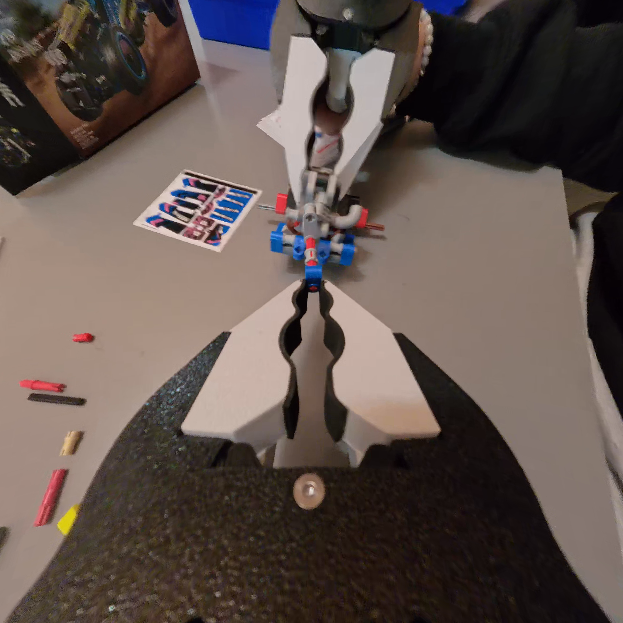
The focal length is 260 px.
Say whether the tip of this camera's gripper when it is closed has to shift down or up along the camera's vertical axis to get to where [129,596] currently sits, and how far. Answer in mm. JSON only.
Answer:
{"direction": "down", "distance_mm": 56}

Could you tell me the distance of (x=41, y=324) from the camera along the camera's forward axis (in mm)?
181

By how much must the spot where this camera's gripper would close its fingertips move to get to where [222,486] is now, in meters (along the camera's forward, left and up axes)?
(-0.102, 0.017, -0.048)

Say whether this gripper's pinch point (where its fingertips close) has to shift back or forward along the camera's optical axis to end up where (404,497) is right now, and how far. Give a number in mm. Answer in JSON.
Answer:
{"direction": "back", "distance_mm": 104}

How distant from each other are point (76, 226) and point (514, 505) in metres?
0.317

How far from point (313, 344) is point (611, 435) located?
24.1 centimetres

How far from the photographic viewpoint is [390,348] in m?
0.090

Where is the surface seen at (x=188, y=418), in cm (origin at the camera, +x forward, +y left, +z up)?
(6.7, 3.2, -2.7)

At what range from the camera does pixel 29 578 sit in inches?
4.78

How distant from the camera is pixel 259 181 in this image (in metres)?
0.254

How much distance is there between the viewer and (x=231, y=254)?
21.2cm

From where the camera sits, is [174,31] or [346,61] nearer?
[346,61]

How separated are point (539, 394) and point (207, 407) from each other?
0.195 metres

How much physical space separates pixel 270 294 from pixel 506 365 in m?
0.167

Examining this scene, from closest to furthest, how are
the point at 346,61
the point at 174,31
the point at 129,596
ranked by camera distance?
1. the point at 129,596
2. the point at 346,61
3. the point at 174,31

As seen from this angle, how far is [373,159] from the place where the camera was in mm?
271

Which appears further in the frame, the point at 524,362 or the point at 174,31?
the point at 174,31

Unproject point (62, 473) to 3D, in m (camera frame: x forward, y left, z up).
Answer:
(0.138, 0.132, -0.086)

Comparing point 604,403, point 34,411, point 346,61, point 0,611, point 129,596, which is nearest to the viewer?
point 129,596

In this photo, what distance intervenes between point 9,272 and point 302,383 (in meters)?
0.242

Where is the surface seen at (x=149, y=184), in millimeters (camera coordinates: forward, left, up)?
(250, 155, 122)

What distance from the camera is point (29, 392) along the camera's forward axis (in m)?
0.160

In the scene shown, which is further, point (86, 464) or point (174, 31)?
point (174, 31)

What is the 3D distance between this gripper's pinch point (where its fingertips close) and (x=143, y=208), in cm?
18.9

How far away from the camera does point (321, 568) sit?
0.135 feet

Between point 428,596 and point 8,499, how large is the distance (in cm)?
20.7

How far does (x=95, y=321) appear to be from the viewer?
0.602ft
